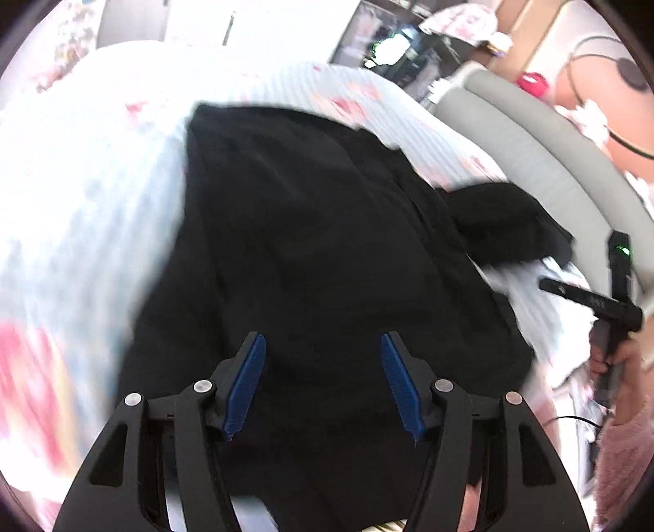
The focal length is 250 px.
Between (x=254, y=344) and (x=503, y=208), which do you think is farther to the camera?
(x=503, y=208)

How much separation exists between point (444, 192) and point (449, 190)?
0.049 ft

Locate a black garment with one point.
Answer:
(310,246)

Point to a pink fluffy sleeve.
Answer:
(625, 450)

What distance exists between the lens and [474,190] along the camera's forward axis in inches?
16.22

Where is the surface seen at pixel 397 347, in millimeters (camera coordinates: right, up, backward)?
(30, -30, -96)

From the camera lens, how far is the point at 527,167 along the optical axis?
73.0cm

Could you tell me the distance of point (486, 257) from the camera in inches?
15.38

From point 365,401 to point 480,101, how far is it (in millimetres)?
1490

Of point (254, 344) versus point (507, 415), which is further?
point (254, 344)

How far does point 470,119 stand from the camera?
37.97 inches

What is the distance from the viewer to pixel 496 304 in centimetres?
25.2

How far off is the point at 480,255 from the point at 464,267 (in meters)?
0.152

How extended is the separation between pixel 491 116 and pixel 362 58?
1184 mm

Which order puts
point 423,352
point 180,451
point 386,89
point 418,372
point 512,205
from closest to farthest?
point 180,451 < point 418,372 < point 423,352 < point 512,205 < point 386,89

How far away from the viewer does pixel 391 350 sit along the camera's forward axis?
0.096 metres

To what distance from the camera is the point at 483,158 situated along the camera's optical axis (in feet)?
2.205

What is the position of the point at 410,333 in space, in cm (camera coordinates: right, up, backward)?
(7.6, -5.3, -20.5)

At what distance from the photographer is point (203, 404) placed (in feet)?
0.207
